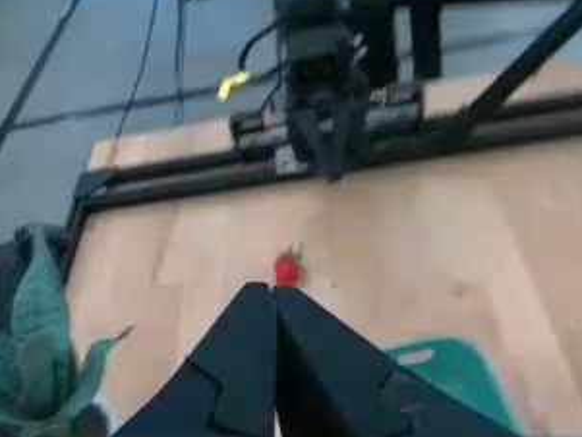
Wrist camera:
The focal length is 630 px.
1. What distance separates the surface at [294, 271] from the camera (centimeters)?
About 71.1 centimeters from the camera.
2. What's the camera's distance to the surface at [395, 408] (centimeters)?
About 6.6 centimeters.
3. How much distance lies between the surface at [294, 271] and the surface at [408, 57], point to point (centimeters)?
60.8 centimeters
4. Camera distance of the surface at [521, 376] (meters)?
About 0.594 meters.
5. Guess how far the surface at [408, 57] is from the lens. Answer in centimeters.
Looks like 116.1 centimeters.
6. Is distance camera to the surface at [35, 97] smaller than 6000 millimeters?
Yes.
